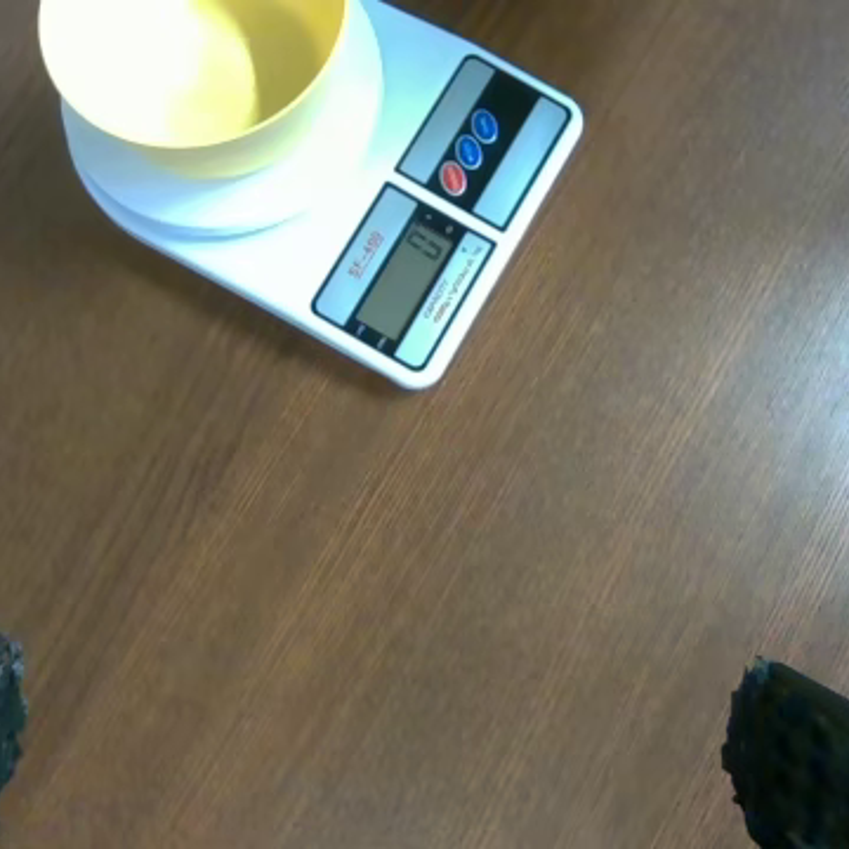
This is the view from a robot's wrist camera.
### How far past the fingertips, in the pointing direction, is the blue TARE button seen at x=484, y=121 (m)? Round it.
about 0.30 m

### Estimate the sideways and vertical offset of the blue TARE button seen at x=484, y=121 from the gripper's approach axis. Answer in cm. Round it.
4 cm to the right, 4 cm up

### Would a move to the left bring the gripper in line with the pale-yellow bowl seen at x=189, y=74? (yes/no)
yes

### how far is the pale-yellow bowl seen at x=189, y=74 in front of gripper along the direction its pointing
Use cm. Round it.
about 29 cm

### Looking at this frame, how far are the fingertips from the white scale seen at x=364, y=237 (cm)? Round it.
about 26 cm

